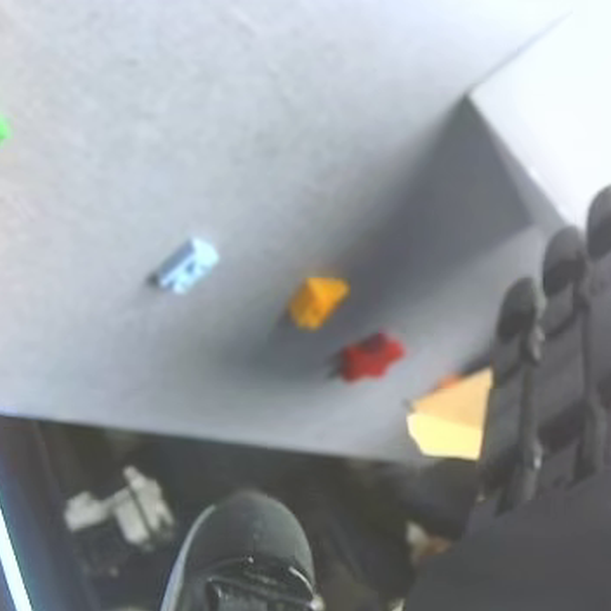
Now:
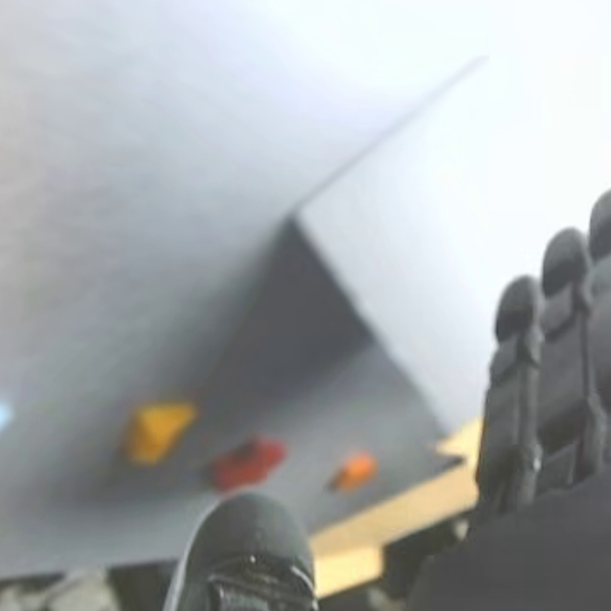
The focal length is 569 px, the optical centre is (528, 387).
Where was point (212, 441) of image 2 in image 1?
[352, 327]
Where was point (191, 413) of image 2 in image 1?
[346, 289]
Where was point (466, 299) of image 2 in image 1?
out of view
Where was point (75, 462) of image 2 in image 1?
[249, 322]
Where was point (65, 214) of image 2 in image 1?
[302, 62]
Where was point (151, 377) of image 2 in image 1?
[323, 245]
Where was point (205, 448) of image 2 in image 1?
[345, 333]
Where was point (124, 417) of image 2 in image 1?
[294, 283]
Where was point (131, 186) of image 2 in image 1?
[355, 43]
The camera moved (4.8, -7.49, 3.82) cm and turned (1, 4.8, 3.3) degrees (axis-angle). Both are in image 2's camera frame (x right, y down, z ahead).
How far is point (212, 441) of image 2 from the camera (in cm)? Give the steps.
In image 1: (352, 327)
Lens distortion: small
Corrected for the turn = (352, 327) rotated by (-1, -4.8, -3.3) degrees = (296, 347)
Parallax in y = 347 - 441 = -94 px
Pixels from centre = 347 - 387 = -40 px
Depth = (focal length * move down - pixels from centre * move ahead) / parallax = (569 * (-7.49) - (-40) * 3.82) / (-94) = (-4261.81 - (-152.8)) / (-94) = -4109.01 / (-94) = 43.7 cm
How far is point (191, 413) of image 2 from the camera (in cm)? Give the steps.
In image 1: (346, 289)
Lens distortion: small
Corrected for the turn = (346, 289) rotated by (-1, -4.8, -3.3) degrees = (287, 309)
Parallax in y = 309 - 413 = -104 px
Pixels from centre = 309 - 387 = -78 px
Depth = (focal length * move down - pixels from centre * move ahead) / parallax = (569 * (-7.49) - (-78) * 3.82) / (-104) = (-4261.81 - (-297.96)) / (-104) = -3963.85 / (-104) = 38.1 cm
